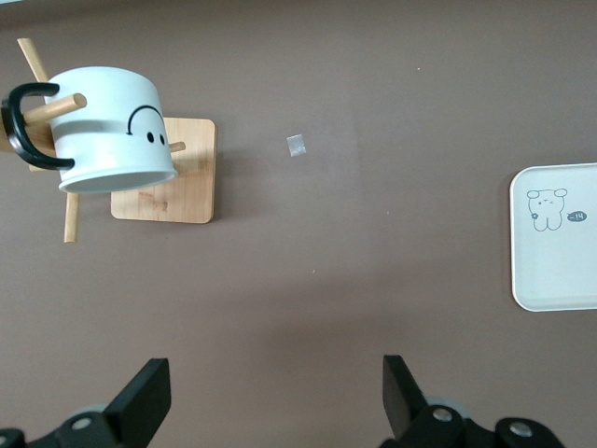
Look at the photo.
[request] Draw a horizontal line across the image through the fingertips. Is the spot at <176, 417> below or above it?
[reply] The spot at <176, 417> appears below the fingertips in the image.
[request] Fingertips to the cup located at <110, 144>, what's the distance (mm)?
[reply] About 222 mm from the cup located at <110, 144>.
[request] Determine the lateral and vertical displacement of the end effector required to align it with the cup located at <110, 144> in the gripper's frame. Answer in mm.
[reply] Shift 139 mm to the left and 117 mm up.
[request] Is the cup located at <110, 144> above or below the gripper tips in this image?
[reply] The cup located at <110, 144> appears above the gripper tips in the image.
